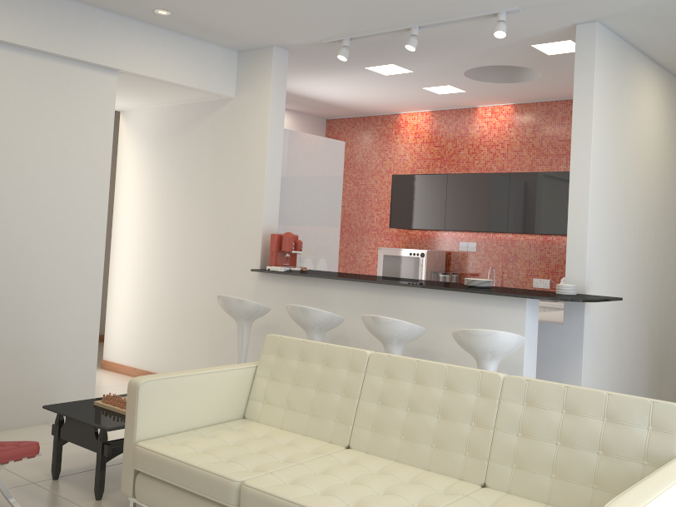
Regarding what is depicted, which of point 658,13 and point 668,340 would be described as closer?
point 658,13

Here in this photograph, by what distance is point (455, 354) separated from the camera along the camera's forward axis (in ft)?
17.0

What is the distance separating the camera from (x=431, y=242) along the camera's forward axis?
9.03 meters

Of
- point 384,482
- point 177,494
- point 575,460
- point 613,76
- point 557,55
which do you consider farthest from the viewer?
point 557,55

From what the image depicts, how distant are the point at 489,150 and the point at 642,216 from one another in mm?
2748

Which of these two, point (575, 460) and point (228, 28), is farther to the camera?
point (228, 28)

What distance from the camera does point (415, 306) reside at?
5.41m

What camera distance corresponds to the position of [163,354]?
7356mm

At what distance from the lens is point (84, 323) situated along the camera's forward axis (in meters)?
5.89

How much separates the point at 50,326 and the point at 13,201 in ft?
3.21

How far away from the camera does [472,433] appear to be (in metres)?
3.39

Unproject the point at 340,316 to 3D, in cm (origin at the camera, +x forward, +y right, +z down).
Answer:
(545, 2, 46)

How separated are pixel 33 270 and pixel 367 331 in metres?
2.52

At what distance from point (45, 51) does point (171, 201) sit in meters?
2.22

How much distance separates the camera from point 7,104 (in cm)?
533

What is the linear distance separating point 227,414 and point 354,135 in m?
6.25

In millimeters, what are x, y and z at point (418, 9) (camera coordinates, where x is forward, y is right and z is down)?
(5215, 580, -1761)

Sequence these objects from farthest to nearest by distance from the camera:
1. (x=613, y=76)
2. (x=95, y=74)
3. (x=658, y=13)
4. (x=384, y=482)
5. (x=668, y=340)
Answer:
(x=668, y=340), (x=95, y=74), (x=613, y=76), (x=658, y=13), (x=384, y=482)

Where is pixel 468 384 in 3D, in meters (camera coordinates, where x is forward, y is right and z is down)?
(3.48, 0.61, 0.61)

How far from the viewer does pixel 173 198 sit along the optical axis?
7334mm

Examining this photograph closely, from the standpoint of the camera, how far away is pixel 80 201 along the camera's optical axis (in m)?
5.79

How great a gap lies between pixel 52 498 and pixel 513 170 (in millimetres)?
5919

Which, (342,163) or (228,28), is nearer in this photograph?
(228,28)
